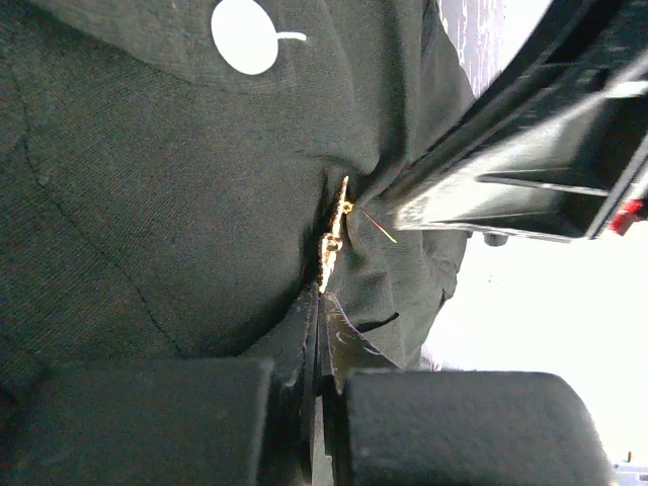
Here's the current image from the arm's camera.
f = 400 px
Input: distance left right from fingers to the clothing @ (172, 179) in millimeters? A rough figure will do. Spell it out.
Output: thirty-one millimetres to the left
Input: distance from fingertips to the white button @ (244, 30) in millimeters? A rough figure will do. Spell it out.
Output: one hundred two millimetres
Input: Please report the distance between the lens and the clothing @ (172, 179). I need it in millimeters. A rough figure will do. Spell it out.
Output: eighty-four millimetres
